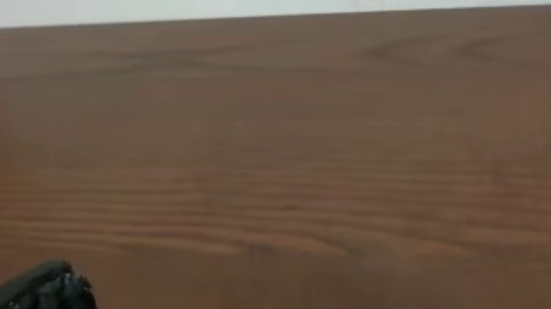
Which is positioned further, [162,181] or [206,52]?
[206,52]

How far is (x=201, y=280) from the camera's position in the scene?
12.87 inches

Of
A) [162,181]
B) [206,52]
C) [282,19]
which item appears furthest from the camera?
[282,19]

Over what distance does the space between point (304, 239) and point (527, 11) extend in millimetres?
373

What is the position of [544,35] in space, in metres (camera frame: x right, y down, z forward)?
(0.256, -0.113, 0.493)

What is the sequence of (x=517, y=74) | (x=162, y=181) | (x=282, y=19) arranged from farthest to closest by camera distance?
(x=282, y=19) → (x=517, y=74) → (x=162, y=181)

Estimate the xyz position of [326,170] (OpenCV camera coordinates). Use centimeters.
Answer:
(3.6, 1.1, 38.5)

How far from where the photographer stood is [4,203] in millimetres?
413

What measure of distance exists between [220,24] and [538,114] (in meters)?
0.355

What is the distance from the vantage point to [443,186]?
1.156 ft

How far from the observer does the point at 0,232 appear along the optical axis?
38.8 cm

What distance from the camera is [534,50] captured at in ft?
1.549

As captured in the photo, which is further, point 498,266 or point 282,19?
point 282,19

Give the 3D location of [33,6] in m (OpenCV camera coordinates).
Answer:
(-0.274, -0.171, 0.666)

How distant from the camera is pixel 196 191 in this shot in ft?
1.282

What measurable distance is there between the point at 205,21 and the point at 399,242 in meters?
0.396

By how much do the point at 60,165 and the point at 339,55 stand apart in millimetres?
252

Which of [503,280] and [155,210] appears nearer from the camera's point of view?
[503,280]

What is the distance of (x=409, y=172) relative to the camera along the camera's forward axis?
14.52 inches

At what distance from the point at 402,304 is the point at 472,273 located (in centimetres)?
4.3

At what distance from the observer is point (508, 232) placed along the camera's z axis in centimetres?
31.3

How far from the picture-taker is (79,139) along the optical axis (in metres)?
0.464

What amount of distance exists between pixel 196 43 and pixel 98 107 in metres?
0.129
